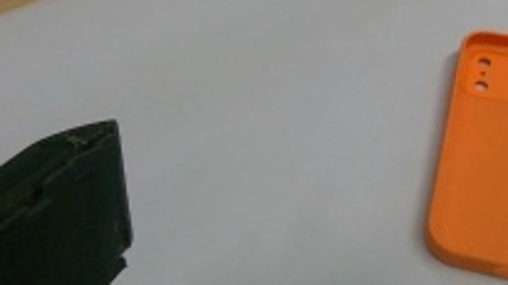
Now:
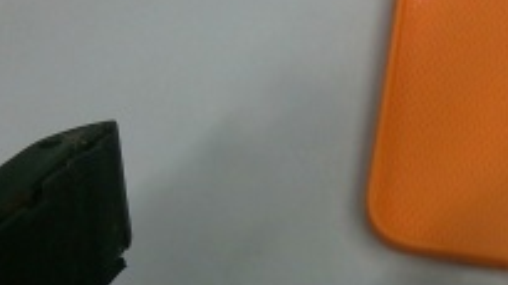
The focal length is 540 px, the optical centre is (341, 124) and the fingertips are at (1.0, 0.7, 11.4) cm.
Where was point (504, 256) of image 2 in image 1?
out of view
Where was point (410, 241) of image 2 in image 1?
[457, 250]
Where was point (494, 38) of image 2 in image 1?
out of view
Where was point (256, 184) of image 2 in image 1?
[342, 215]
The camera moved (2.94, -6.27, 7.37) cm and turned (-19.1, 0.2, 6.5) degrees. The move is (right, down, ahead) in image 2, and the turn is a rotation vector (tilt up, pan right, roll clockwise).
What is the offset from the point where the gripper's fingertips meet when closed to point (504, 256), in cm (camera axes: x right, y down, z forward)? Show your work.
Same point in image 1: out of view, so can't triangulate
Estimated depth ≈ 15.5 cm
Right of the camera = (x - centre x) * depth / focal length = (504 - 341) * 15.5 / 540 = 4.7 cm
Down from the camera = (y - centre y) * depth / focal length = (256 - 124) * 15.5 / 540 = 3.8 cm
Offset = (right, down, depth) - fingertips = (4.7, 3.8, 15.5) - (1.0, 0.7, 11.4) = (3.7, 3.1, 4.1) cm
Would the fingertips close on that exact spot? no
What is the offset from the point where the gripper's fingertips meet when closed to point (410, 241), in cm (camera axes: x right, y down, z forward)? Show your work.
Same point in image 1: (457, 250)
Lens distortion: small
Without the rotation = (457, 250) rotated by (19.1, -0.2, -6.5) degrees = (456, 54)
Shift in y = 54 - 241 = -187 px
Pixels from centre = 54 - 124 = -70 px
Depth = (focal length * move down - pixels from centre * move ahead) / shift = (540 * (-6.27) - (-70) * 7.37) / (-187) = (-3385.8 - (-515.9)) / (-187) = -2869.9 / (-187) = 15.3 cm
Right of the camera = (x - centre x) * depth / focal length = (410 - 341) * 15.3 / 540 = 2.0 cm
Down from the camera = (y - centre y) * depth / focal length = (241 - 124) * 15.3 / 540 = 3.3 cm
Offset = (right, down, depth) - fingertips = (2.0, 3.3, 15.3) - (1.0, 0.7, 11.4) = (1.0, 2.6, 3.9) cm
Would the fingertips close on that exact spot? no
